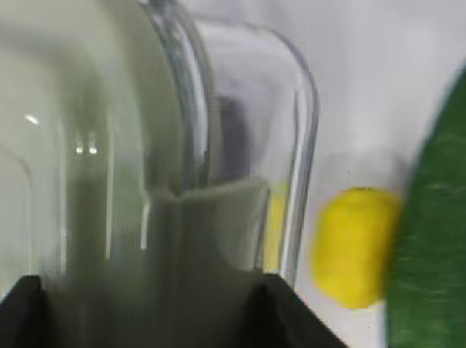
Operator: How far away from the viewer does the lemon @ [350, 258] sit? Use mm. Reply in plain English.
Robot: 317 mm, roughly.
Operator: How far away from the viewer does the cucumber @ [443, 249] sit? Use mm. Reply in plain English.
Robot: 281 mm, roughly.
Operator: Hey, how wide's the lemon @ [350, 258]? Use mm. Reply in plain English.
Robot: Probably around 38 mm.
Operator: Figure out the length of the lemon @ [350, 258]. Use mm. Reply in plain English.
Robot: Around 63 mm, longest side.
